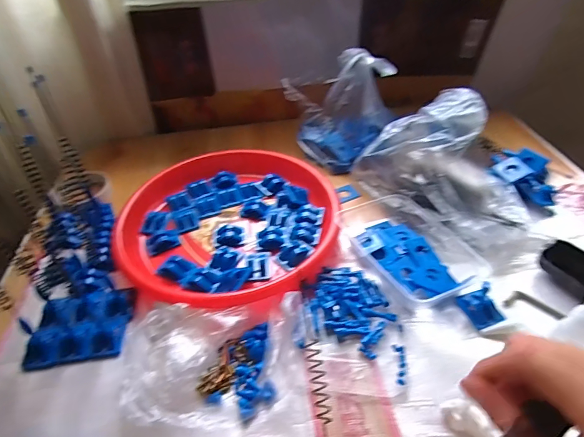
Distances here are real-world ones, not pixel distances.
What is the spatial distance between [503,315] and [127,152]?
0.671 meters

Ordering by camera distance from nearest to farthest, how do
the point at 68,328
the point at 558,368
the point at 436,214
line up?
the point at 558,368 < the point at 68,328 < the point at 436,214

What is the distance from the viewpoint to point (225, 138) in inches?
30.92

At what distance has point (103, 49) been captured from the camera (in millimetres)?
658

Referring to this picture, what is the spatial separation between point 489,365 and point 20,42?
77.2cm

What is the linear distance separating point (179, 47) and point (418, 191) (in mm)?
507

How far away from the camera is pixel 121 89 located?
2.355 ft

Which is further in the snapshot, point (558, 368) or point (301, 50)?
point (301, 50)

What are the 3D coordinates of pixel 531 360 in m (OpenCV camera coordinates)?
(0.124, 0.073, 0.206)

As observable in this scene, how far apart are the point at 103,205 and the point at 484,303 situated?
1.762 feet

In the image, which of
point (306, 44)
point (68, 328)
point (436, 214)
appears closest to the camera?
point (68, 328)

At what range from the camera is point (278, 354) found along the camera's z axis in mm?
397

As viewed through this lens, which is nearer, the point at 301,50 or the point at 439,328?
the point at 439,328

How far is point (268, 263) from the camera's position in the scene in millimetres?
501

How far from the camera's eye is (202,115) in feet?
2.651

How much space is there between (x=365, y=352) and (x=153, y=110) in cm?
62.3

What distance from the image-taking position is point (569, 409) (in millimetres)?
192

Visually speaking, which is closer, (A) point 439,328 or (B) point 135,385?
(B) point 135,385

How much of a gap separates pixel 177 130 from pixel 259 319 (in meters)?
0.521

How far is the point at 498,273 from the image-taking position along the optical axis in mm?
488

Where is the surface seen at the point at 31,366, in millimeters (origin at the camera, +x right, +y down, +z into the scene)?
(-274, 156, 411)

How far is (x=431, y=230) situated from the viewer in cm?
51.2

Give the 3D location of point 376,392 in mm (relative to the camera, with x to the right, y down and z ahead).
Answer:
(81, 165, 377)
